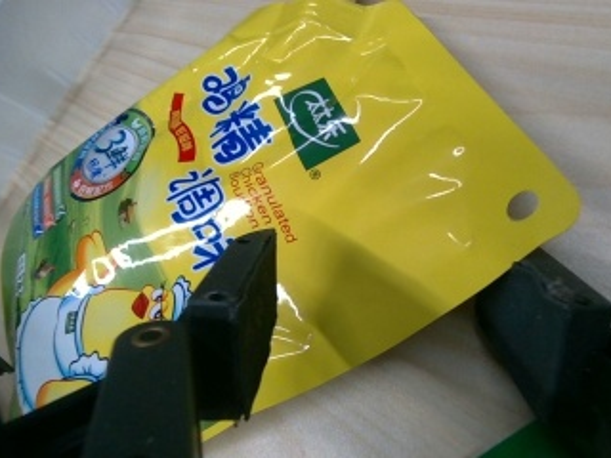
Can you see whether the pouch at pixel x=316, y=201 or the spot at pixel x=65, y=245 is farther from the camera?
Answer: The spot at pixel x=65, y=245.
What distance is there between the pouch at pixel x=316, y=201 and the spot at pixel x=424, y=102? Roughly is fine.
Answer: approx 4 cm
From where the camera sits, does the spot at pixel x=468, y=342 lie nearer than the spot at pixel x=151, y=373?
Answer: no
